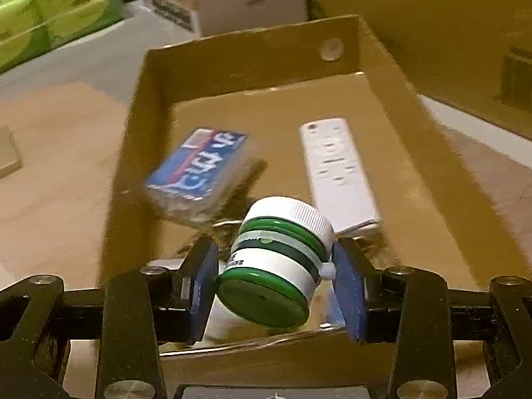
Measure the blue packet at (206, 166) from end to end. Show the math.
Real size ≈ 8.5 cm
Edge pixels: (166, 217), (236, 131)
Apparent size = sqrt((236 - 166)^2 + (217 - 131)^2) = 111 px
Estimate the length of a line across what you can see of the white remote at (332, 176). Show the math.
Real size ≈ 4.1 cm
Edge pixels: (309, 184), (362, 166)
Apparent size = sqrt((362 - 309)^2 + (184 - 166)^2) = 56 px
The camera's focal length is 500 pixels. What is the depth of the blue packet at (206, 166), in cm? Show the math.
Depth = focal length * real size / apparent size = 500 * 8.5 / 111 = 38.3 cm
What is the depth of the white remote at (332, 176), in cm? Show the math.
Depth = focal length * real size / apparent size = 500 * 4.1 / 56 = 36.6 cm
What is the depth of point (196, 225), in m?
0.348
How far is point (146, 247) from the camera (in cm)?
32.6
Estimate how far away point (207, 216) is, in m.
0.344
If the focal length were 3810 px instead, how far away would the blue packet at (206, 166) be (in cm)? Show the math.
Depth = focal length * real size / apparent size = 3810 * 8.5 / 111 = 291.8 cm
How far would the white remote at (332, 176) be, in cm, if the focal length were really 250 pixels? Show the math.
Depth = focal length * real size / apparent size = 250 * 4.1 / 56 = 18.3 cm
